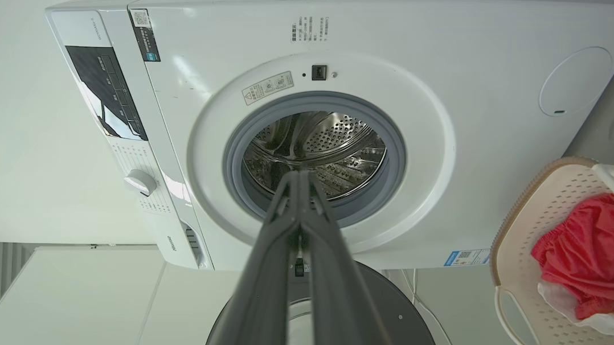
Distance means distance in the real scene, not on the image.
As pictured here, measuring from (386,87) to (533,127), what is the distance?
0.884 ft

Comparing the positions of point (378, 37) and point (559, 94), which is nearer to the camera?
point (378, 37)

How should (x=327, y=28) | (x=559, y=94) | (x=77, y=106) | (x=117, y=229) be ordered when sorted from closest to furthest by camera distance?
(x=327, y=28), (x=559, y=94), (x=77, y=106), (x=117, y=229)

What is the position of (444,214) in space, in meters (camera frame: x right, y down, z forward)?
(0.291, 0.089, 0.614)

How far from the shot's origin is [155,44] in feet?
1.215

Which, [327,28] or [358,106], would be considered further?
[358,106]

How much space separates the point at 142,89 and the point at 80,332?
1345 mm

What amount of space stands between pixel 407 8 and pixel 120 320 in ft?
5.077

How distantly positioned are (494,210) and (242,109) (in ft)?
1.844

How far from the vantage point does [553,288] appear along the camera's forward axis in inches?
18.99

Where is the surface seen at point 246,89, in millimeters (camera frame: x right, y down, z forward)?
(-93, -128, 426)

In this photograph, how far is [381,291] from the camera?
0.621m

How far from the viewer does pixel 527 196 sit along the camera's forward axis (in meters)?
0.472

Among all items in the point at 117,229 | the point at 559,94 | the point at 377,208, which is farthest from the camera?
the point at 117,229

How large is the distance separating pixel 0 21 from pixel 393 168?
133.2 cm

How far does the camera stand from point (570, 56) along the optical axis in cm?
40.4

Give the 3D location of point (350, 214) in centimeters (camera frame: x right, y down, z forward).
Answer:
(9.5, 9.5, 65.0)

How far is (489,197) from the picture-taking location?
58.8 centimetres

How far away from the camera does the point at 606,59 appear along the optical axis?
0.412 meters

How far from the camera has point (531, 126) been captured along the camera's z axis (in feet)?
1.572

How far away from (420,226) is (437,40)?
401mm

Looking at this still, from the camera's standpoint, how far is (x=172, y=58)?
1.252ft

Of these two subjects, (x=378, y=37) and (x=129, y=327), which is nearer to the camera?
(x=378, y=37)
